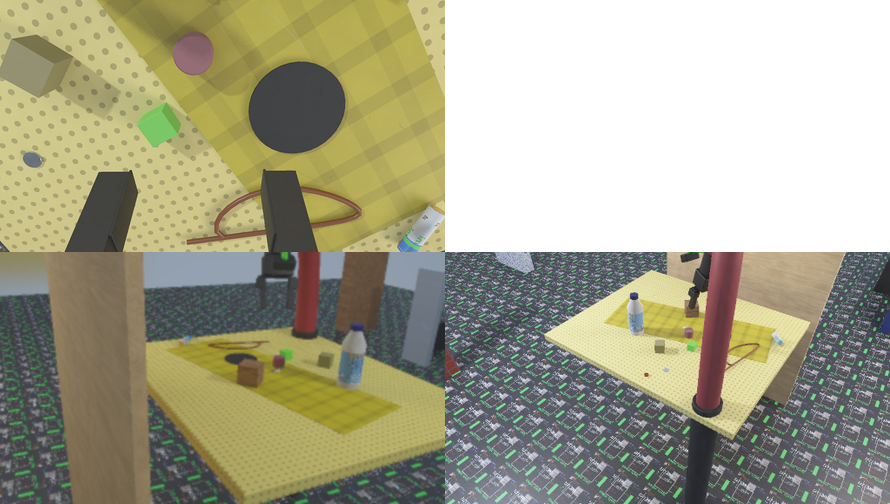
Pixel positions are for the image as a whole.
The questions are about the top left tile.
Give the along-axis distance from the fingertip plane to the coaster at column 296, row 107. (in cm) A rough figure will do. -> 14 centimeters in the pointing direction.
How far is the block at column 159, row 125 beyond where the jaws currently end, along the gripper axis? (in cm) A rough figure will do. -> About 11 centimeters.
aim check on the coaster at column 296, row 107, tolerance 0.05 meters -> nope
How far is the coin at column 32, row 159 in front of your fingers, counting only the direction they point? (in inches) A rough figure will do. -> Around 5 inches to go.
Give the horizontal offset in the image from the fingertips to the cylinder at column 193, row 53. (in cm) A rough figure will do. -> Around 1 centimeter to the left.
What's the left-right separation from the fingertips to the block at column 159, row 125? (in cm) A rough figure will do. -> About 4 centimeters to the left, I think.
